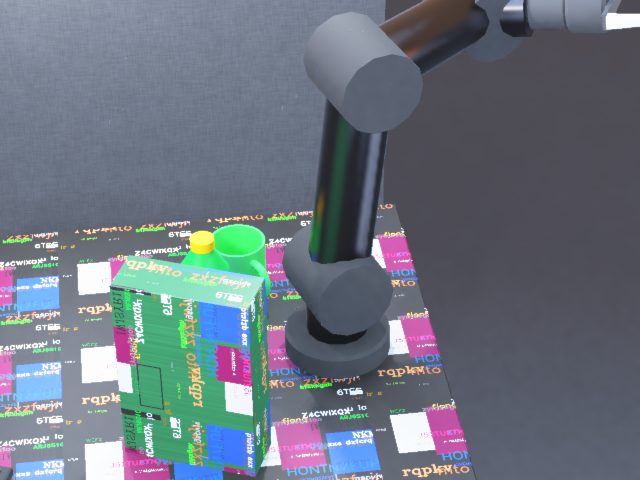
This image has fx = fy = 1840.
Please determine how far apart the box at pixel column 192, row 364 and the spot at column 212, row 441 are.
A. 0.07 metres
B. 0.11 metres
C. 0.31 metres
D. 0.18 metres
B. 0.11 metres
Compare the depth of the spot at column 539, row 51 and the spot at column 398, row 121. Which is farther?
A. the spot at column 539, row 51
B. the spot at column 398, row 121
A. the spot at column 539, row 51
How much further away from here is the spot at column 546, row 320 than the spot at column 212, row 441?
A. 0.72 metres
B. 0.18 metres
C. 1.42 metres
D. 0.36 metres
C. 1.42 metres
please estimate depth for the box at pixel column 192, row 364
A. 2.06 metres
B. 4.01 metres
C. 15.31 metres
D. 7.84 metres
A. 2.06 metres
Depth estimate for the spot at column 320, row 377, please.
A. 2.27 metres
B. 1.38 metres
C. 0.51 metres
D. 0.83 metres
A. 2.27 metres
